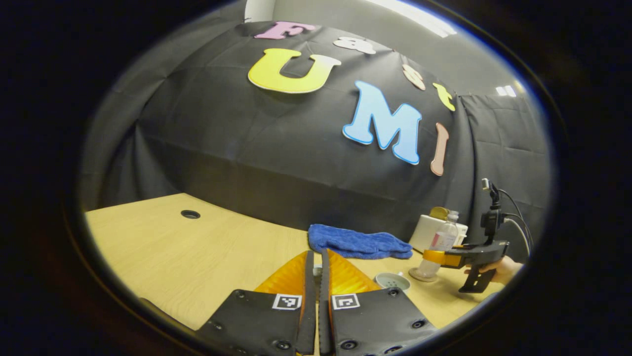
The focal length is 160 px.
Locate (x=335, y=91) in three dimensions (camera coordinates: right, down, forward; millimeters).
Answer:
(75, -403, 521)

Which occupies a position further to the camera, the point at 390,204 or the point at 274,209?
the point at 390,204

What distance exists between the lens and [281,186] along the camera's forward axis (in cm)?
50.4

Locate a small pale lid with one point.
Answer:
[317, 270]

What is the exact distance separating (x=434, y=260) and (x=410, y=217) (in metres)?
0.41

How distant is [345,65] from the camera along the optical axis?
0.53 m

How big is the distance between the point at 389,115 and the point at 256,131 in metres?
0.54

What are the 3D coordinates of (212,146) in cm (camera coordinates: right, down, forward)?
(-34.7, -13.7, 43.6)

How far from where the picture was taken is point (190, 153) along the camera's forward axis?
0.42m

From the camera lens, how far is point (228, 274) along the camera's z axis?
0.18 meters

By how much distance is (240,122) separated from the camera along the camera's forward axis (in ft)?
1.48

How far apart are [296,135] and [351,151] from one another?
20.1cm

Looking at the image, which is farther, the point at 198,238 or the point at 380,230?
the point at 380,230

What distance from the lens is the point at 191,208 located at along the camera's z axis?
1.209 ft

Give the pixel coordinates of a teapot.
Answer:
(392, 282)

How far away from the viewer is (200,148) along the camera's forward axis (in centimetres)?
42.5

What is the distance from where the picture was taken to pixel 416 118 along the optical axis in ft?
1.98

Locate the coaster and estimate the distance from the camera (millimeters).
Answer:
(419, 276), 270 millimeters

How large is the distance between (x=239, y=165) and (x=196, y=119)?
267 millimetres

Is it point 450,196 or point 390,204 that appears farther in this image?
point 450,196
